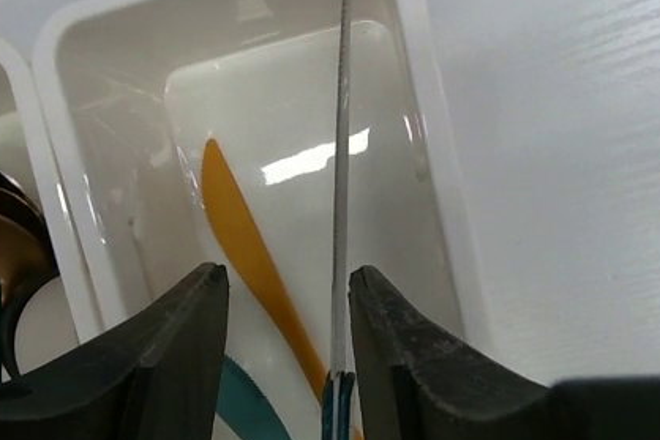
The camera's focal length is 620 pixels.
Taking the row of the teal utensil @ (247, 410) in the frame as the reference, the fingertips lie above it.
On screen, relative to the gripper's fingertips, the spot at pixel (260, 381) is lower.
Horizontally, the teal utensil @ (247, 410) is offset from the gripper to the left.
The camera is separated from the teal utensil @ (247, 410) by 17.4 cm.
